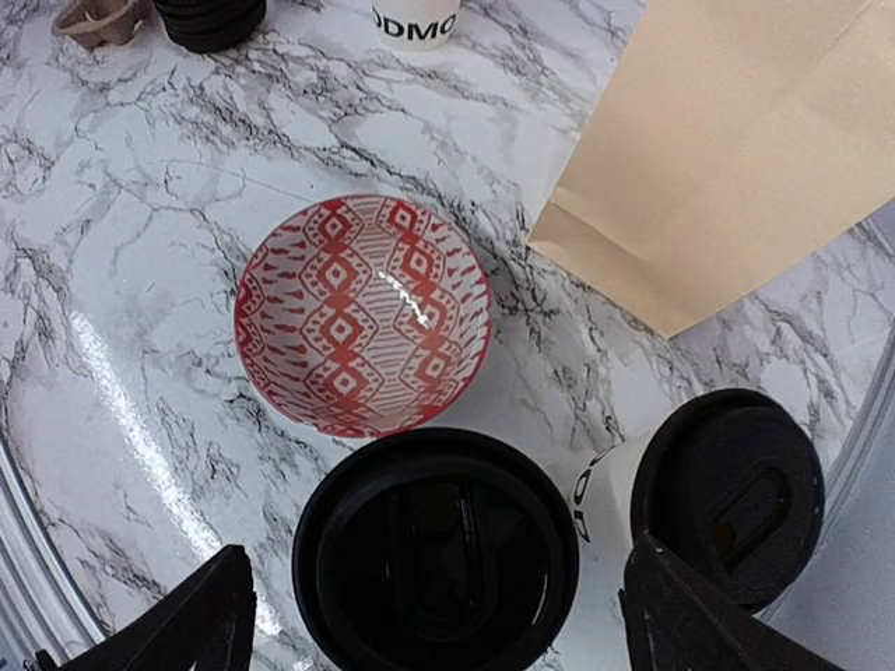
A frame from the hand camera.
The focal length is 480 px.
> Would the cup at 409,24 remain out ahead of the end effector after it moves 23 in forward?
no
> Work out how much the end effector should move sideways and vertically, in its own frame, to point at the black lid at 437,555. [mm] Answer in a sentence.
The sideways and vertical offset from the gripper's axis to the black lid at 437,555 is 1 mm to the left and 37 mm down.
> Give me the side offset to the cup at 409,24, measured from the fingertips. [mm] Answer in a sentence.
Relative to the jaws, the side-to-side position of the cup at 409,24 is 20 mm to the left.
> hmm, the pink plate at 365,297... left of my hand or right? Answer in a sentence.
To reach the pink plate at 365,297, the hand has to go left.
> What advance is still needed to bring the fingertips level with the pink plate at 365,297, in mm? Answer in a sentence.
Looking down the gripper's axis, the fingertips are behind the pink plate at 365,297 by 180 mm.
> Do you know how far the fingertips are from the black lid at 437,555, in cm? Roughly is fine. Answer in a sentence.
The black lid at 437,555 lies roughly 5 cm from the fingertips.
